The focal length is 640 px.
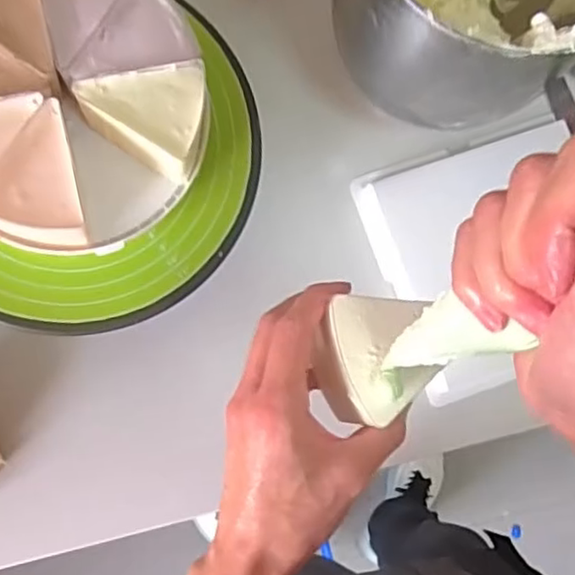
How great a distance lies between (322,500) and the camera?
1.043 feet

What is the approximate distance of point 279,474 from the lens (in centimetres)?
31.4

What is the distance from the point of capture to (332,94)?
74.6 centimetres

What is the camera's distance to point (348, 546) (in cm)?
134.3

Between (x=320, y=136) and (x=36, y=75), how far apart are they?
355 mm

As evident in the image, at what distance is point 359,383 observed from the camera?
0.331 m

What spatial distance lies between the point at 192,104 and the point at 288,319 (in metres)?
0.201

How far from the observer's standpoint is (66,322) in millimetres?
486

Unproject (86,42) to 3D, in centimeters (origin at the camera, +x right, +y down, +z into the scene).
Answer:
(-14.1, -16.7, 46.3)

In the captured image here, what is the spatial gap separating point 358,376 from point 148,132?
9.22 inches

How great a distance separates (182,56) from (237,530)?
1.078 ft

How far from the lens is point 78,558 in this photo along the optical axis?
122.6 centimetres

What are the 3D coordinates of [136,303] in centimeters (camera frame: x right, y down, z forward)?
(-11.7, 1.3, 49.4)

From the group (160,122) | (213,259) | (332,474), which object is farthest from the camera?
(213,259)

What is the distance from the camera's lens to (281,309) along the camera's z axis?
0.345 metres

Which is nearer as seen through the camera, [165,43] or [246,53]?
[165,43]

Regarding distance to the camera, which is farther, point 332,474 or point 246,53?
point 246,53

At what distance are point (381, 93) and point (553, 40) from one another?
5.90 inches

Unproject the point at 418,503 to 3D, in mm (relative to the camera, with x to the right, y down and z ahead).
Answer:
(269, 449, 1311)

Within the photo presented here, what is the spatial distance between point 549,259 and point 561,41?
1.046ft

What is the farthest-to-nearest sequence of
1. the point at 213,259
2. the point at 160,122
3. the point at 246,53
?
the point at 246,53 > the point at 213,259 > the point at 160,122

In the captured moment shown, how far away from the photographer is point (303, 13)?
2.374 ft

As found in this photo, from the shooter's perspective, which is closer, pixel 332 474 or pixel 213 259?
pixel 332 474
